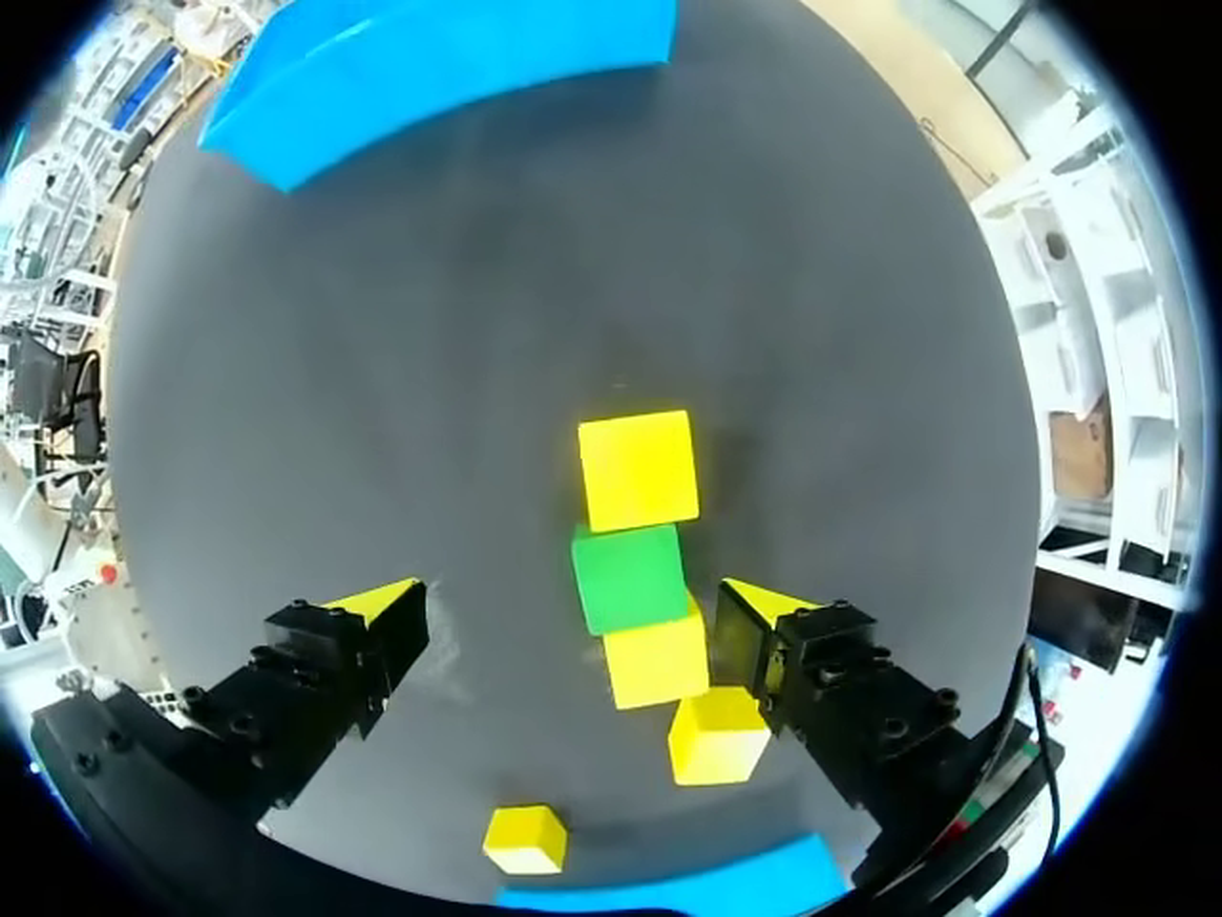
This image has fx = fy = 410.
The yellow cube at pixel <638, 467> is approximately 2.8 cm in width.
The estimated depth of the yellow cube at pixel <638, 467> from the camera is 10.2 cm.
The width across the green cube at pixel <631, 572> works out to 2.7 cm.
